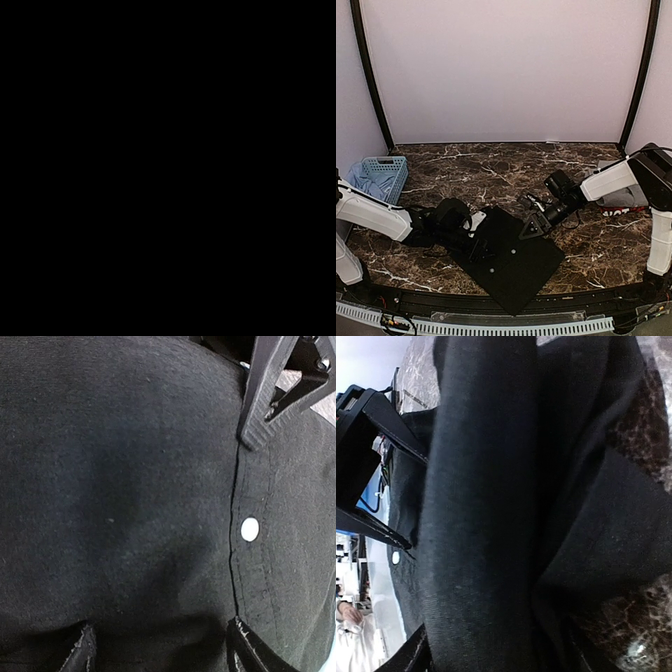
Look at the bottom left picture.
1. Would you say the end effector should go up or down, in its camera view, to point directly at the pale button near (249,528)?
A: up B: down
A
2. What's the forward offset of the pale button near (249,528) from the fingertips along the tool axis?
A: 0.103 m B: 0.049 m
B
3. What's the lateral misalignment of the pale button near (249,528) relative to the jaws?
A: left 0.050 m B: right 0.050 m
B
